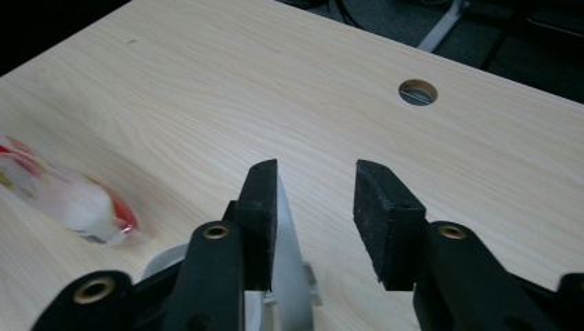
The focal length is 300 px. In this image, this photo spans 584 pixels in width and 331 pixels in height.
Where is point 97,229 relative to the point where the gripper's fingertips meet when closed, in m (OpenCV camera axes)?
(-0.171, 0.047, 0.135)

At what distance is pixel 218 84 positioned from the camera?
0.421 meters

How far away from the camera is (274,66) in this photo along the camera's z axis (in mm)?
433

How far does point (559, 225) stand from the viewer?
0.286 meters

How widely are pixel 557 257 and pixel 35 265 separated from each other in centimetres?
50.0

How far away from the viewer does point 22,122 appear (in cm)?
40.9

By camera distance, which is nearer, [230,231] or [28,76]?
[230,231]

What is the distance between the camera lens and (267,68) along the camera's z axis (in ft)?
1.420

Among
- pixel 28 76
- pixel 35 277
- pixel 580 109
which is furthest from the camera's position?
pixel 28 76

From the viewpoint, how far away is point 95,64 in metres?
0.468

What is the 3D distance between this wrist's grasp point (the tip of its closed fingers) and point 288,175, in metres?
0.222

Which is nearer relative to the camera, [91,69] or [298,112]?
[298,112]

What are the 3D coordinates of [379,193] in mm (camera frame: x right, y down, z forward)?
(23, 8, 80)

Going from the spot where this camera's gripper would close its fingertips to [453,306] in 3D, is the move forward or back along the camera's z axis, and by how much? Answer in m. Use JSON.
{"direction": "back", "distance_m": 0.059}

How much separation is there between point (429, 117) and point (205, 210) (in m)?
0.284

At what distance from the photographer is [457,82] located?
395 millimetres

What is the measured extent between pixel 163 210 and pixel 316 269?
0.173 metres

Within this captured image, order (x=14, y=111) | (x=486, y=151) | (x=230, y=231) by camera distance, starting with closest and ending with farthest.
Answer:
(x=230, y=231) → (x=486, y=151) → (x=14, y=111)

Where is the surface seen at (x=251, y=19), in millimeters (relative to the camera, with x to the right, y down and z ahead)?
(-68, -244, 501)

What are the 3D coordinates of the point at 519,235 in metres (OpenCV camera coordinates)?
(0.218, 0.067, 0.283)

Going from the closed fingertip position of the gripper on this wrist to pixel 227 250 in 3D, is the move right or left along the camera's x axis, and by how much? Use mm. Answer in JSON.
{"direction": "left", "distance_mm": 22}

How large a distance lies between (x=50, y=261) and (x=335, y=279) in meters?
0.284

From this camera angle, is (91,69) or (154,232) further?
(91,69)

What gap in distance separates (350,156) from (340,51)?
0.612ft

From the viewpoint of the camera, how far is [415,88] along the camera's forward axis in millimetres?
403

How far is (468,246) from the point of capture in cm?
6.4

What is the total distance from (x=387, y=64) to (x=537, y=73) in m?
1.258
